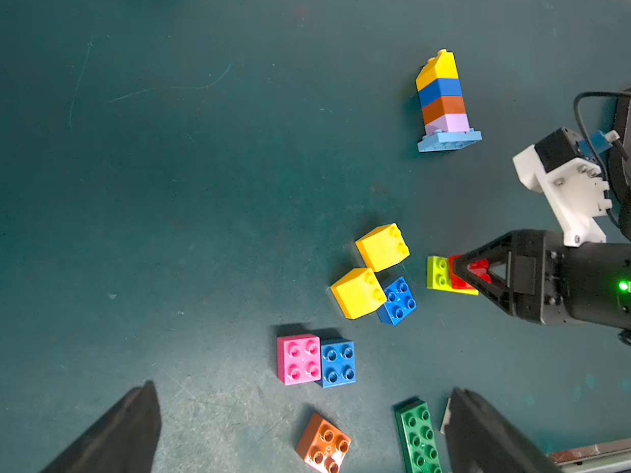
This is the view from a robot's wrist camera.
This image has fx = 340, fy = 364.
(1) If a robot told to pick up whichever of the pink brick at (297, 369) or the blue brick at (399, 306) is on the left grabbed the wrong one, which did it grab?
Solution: the blue brick
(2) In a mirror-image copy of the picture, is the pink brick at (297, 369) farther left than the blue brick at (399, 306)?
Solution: no
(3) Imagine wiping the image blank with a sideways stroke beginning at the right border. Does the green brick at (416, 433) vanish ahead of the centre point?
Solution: yes
